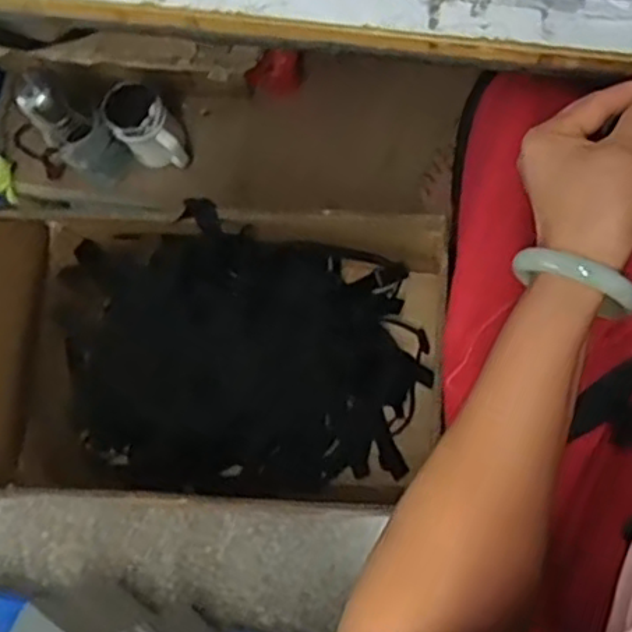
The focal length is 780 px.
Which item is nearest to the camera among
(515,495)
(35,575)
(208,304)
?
(515,495)

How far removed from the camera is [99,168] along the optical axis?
3.587 feet

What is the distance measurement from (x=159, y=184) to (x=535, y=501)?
0.88m

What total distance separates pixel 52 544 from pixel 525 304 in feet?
3.33

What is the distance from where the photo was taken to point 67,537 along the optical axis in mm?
1228

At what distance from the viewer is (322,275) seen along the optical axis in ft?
3.83

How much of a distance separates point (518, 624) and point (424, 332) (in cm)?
83.3

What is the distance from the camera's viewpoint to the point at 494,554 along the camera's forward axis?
14.47 inches

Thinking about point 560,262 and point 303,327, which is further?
point 303,327

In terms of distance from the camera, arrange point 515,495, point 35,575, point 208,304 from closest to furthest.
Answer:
point 515,495, point 208,304, point 35,575

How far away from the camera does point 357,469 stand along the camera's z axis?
45.62 inches

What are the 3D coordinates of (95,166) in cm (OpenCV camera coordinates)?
(-29.7, -20.8, 108.9)

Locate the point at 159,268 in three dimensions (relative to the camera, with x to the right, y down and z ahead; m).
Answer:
(-0.209, -0.070, 1.101)

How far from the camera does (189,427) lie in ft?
3.89

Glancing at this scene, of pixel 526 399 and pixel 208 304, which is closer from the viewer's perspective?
pixel 526 399

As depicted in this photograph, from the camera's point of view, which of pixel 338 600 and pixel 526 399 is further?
pixel 338 600

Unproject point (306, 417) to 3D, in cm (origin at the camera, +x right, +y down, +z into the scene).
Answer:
(-0.9, 13.9, 114.9)

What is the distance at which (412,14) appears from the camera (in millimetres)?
519

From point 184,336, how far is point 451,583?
81.6 cm

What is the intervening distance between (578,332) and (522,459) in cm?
6.7

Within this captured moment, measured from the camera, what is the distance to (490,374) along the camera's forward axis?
0.39m

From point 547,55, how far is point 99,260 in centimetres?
80.2

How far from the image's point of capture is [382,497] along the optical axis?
1.16m
